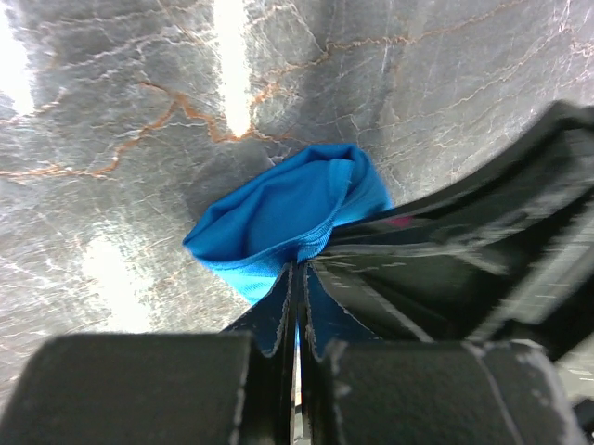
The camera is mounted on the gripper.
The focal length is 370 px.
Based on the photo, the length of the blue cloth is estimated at 3 inches.
